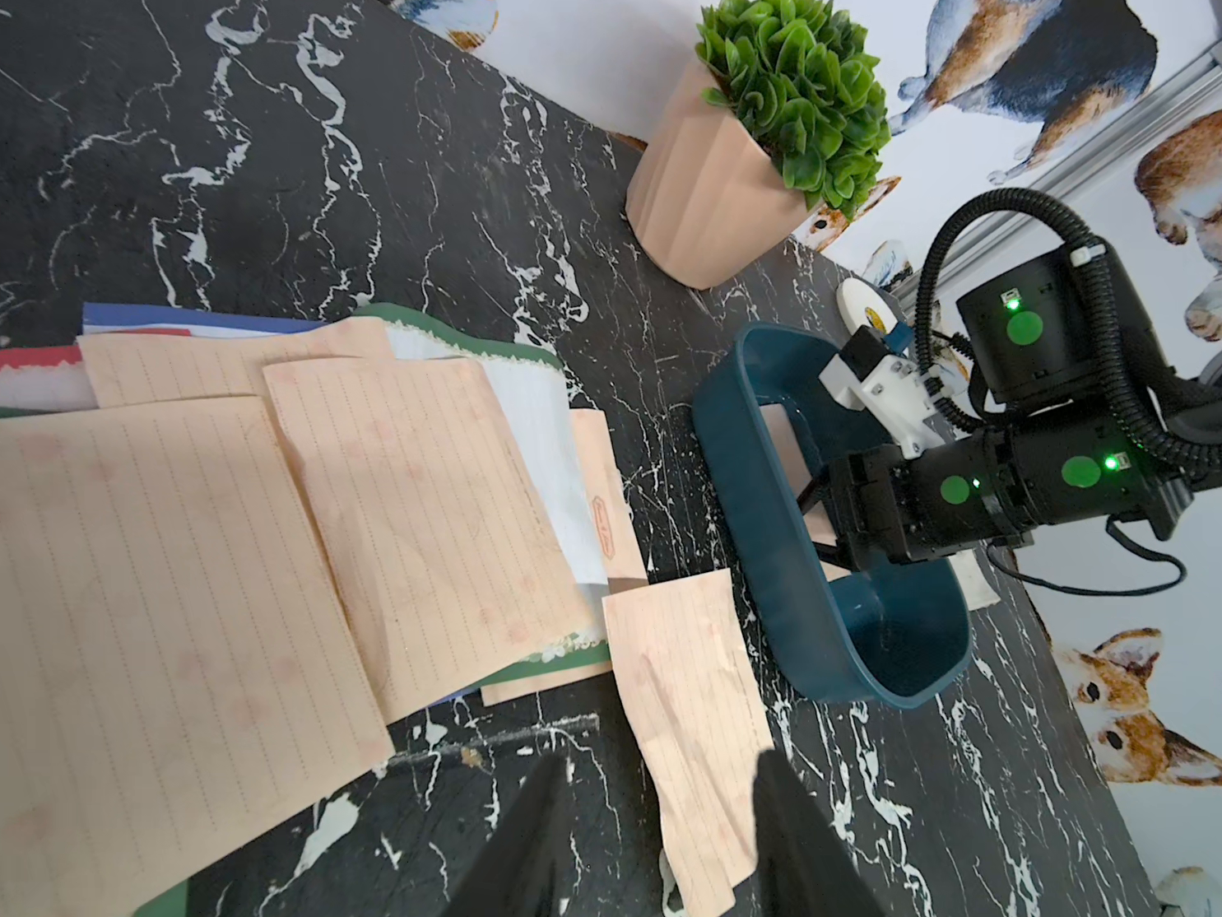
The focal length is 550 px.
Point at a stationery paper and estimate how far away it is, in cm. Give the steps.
Position in the image: (136, 704)
Opposite edges: (76, 412), (169, 887)
Size in the image = √((169 - 76)² + (887 - 412)²) = 484 px
True size ≈ 13.9 cm
Depth = focal length × true size / size in the image = 550 × 13.9 / 484 = 15.8 cm
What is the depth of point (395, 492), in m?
0.23
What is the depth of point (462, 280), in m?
0.32
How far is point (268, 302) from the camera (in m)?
0.24
